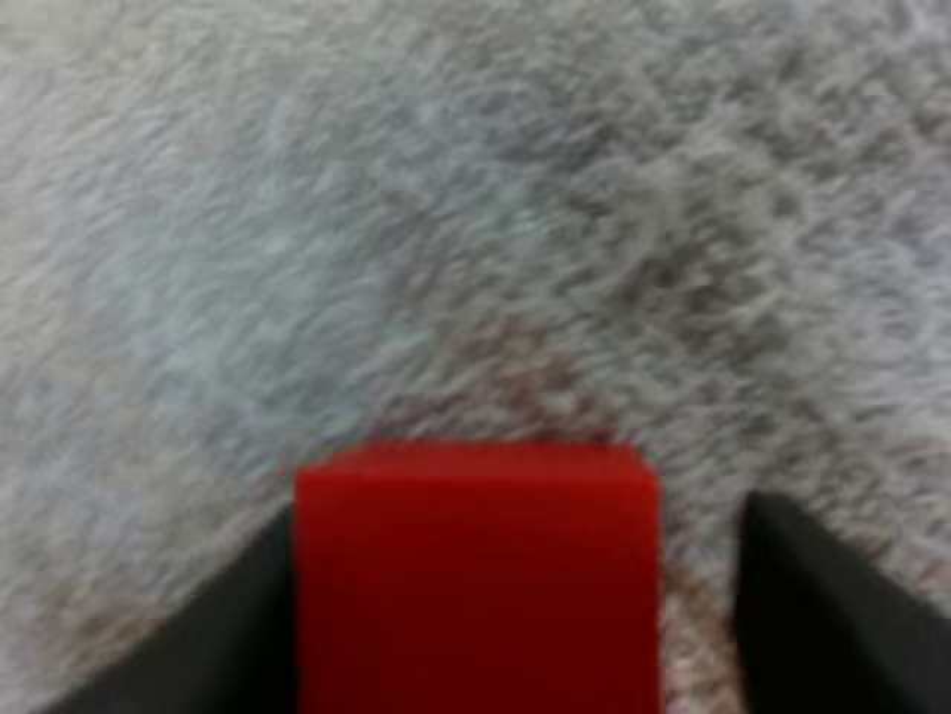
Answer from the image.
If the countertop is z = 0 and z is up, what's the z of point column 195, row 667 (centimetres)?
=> 5.5 cm
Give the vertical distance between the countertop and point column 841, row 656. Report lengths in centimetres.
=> 4.4 cm
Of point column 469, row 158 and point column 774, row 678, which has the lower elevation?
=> Point column 469, row 158
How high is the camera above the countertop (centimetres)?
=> 13.2 cm
